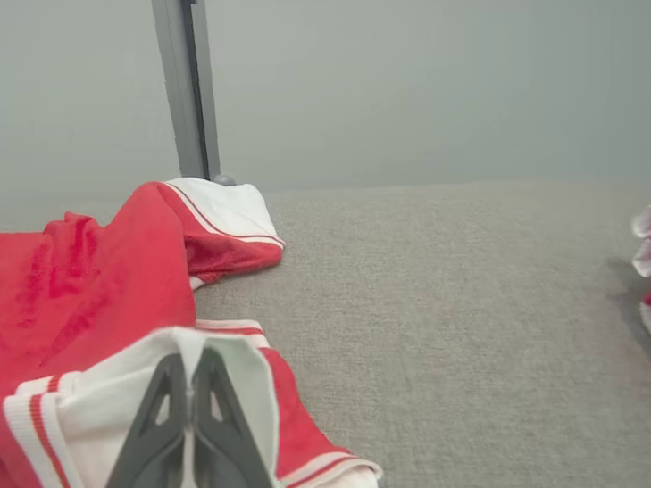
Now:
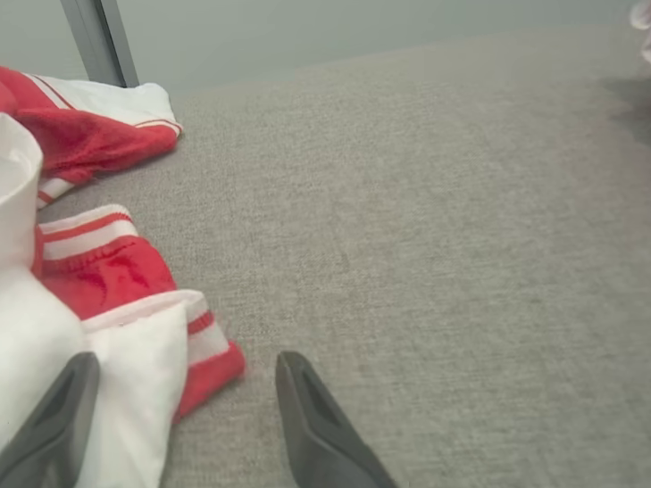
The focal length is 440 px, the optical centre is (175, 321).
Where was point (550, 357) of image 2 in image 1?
[533, 472]
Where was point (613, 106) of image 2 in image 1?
[611, 286]
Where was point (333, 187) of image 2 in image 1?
[401, 322]
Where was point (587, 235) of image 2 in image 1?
[572, 391]
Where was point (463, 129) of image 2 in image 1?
[498, 288]
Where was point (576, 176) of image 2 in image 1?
[573, 343]
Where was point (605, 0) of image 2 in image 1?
[641, 138]
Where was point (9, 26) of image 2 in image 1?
[115, 93]
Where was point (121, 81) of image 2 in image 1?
[205, 157]
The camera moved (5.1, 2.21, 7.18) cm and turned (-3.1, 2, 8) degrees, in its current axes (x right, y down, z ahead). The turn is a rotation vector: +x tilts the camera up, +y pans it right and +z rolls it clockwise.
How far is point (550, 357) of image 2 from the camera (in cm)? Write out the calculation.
In image 1: (533, 472)
Lens distortion: too large to triangulate
Depth by eye ≈ 10.2 cm
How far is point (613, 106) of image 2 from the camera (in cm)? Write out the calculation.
In image 1: (611, 286)
Lens distortion: too large to triangulate
Depth by eye ≈ 16.8 cm
